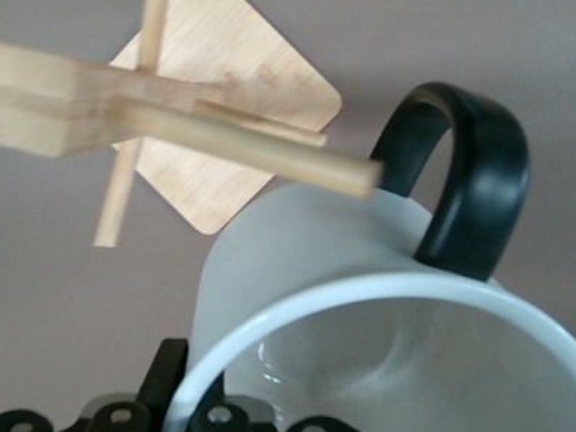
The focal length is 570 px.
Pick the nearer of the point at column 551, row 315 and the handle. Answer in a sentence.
Comparing the point at column 551, row 315 with the handle, the nearer to the camera is the handle.
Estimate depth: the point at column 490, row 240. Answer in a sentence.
The distance between the lens and the point at column 490, row 240 is 4.4 in.
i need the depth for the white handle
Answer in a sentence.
This photo doesn't show any white handle.
